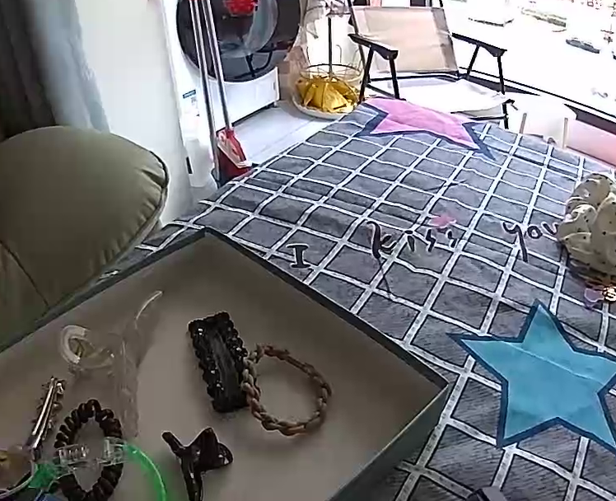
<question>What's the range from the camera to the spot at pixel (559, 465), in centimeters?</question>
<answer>About 24.0 cm</answer>
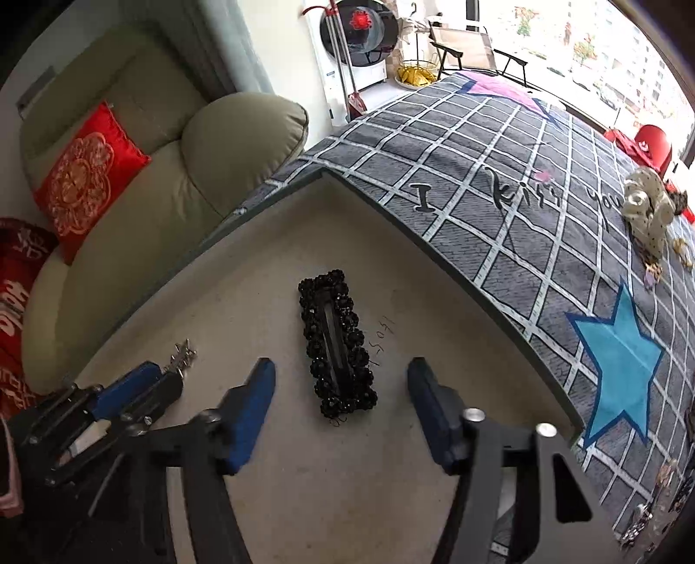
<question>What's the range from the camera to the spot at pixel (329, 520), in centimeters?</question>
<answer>About 9.9 cm</answer>
